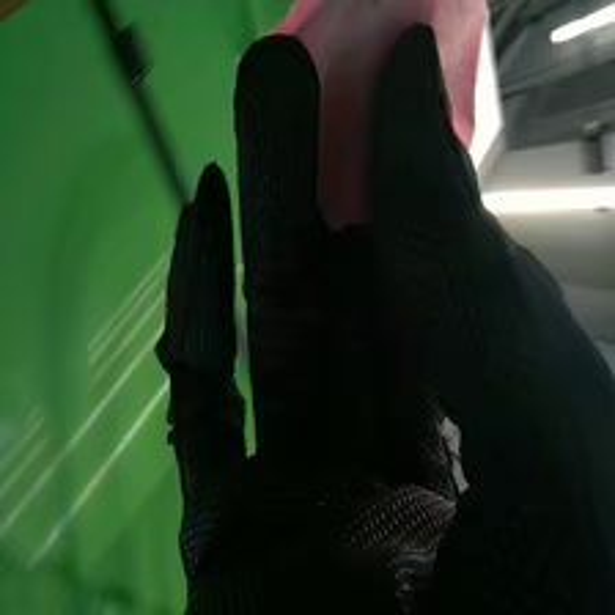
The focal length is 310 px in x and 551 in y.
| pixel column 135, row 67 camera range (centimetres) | 36.3 |
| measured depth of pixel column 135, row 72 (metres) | 0.363 |
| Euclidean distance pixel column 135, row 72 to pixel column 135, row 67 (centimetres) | 0.3 |
